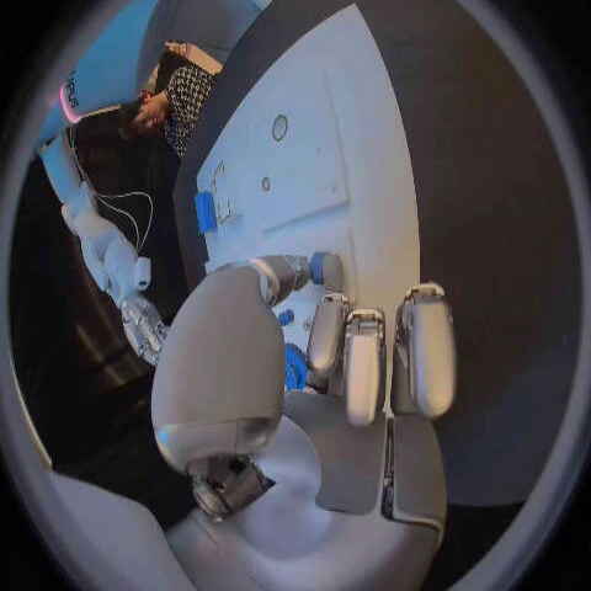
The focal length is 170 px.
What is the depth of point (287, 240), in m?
0.172
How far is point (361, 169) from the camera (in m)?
0.110
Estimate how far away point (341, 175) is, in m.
0.117
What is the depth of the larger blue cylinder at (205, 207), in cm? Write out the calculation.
Real size ~ 5.8 cm
Edge pixels: (204, 192), (208, 231)
Size in pixels = sqrt((208 - 204)**2 + (231 - 192)**2) = 39 px
Depth = focal length * real size / size in pixels = 170 * 5.8 / 39 = 25.3 cm
